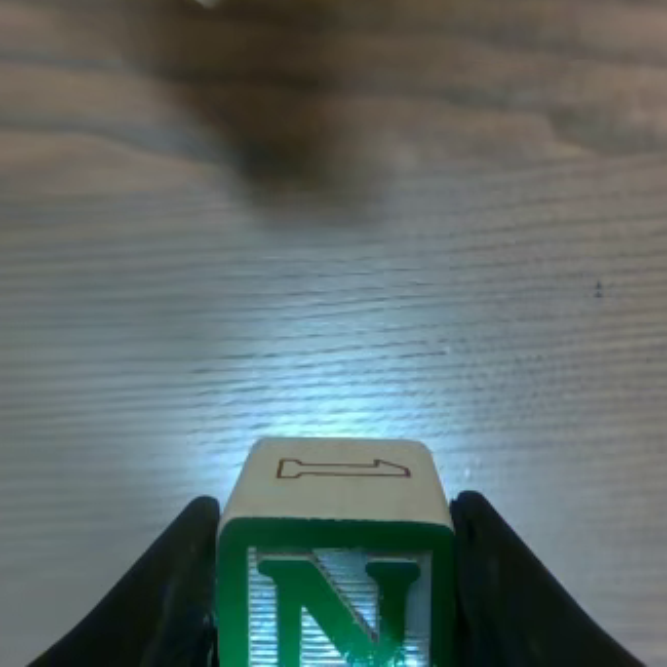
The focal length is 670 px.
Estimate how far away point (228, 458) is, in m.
0.188
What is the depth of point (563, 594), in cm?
6.6
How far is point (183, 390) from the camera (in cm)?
18.1
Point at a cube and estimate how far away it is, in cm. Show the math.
Pixel: (333, 532)
Edge pixels: (218, 553), (452, 553)
Size in pixels = 452 - 218 = 234 px
Physical size ~ 2.7 cm
Depth = focal length * physical size / size in pixels = 670 * 2.7 / 234 = 7.7 cm
